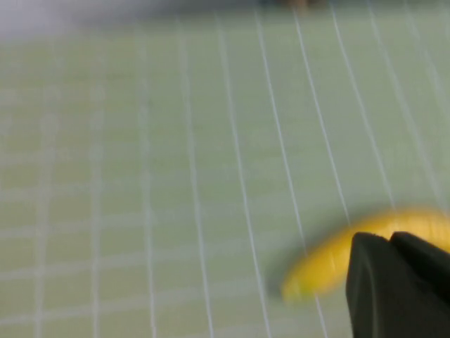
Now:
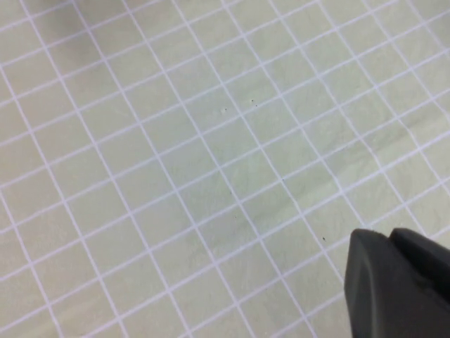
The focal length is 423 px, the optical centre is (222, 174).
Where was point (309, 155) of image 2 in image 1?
out of view
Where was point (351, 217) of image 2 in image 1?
out of view
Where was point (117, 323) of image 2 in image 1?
out of view
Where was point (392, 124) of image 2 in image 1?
out of view
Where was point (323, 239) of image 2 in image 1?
out of view
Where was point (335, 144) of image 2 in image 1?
out of view
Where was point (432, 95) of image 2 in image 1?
out of view
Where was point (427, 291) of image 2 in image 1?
on the gripper
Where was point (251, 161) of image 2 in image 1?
hidden
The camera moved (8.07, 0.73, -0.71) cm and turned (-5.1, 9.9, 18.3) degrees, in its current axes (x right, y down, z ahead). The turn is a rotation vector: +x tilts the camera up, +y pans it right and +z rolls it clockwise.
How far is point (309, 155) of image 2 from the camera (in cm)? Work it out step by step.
Same point in image 1: out of view, so can't triangulate
Depth by eye ≈ 38.6 cm
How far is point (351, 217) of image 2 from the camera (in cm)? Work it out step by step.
Same point in image 1: out of view, so can't triangulate
Depth by eye ≈ 36.8 cm
